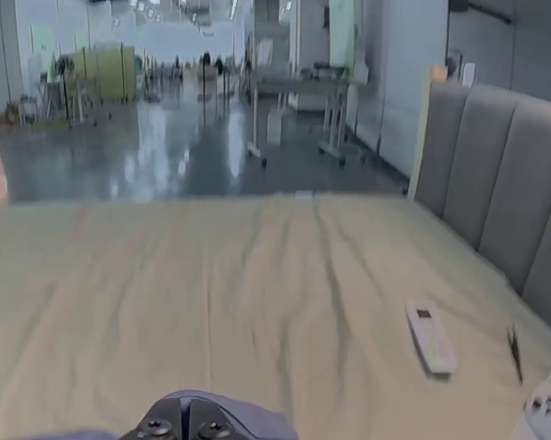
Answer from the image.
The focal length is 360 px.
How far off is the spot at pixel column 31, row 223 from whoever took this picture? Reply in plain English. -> Relative to the camera, the spot at pixel column 31, row 223 sits at a depth of 0.74 m.
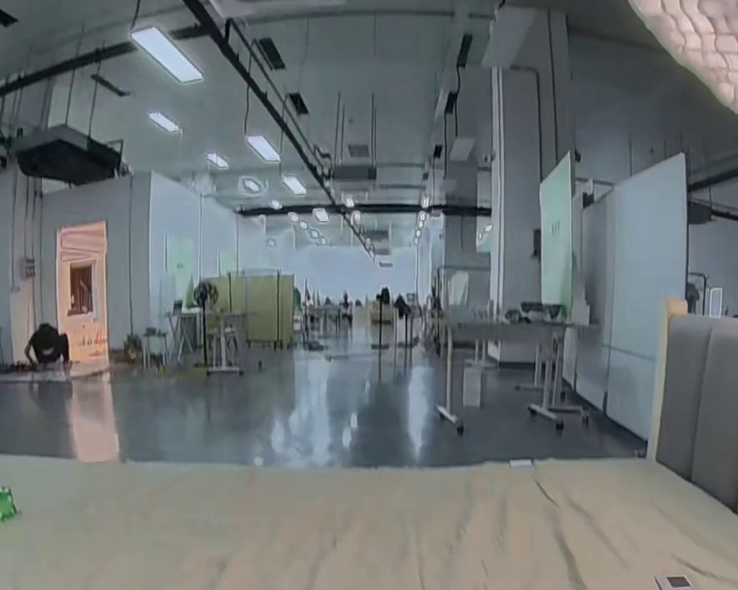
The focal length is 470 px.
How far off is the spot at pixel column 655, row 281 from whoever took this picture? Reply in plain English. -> Relative to the camera, the spot at pixel column 655, row 281 sits at a depth of 2.62 m.
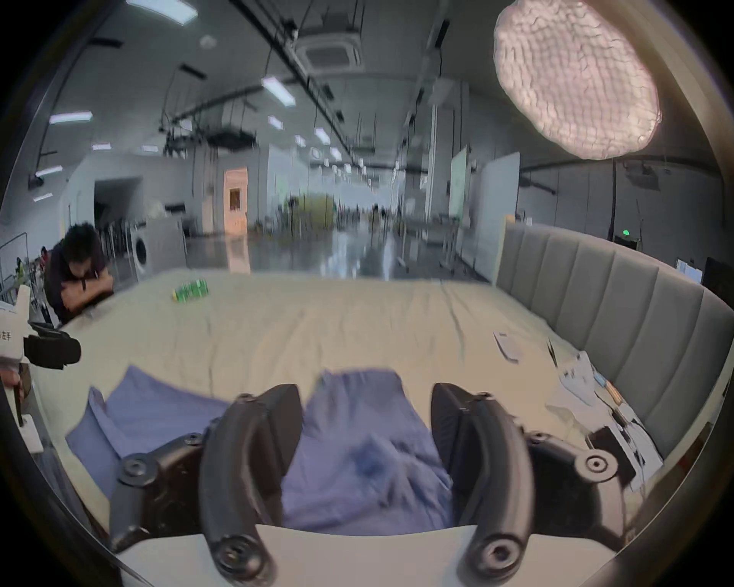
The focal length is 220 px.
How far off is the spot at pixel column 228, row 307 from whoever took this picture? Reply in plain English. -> Relative to the camera, the spot at pixel column 228, row 307 sits at a depth of 0.64 m.
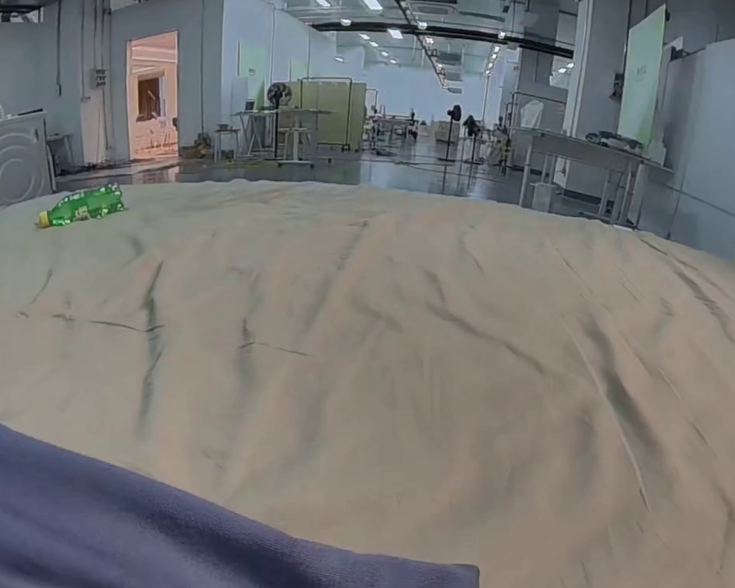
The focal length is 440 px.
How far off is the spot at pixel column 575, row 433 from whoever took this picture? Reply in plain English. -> Relative to the camera, the spot at pixel column 575, row 433 sits at a depth of 0.22 m.
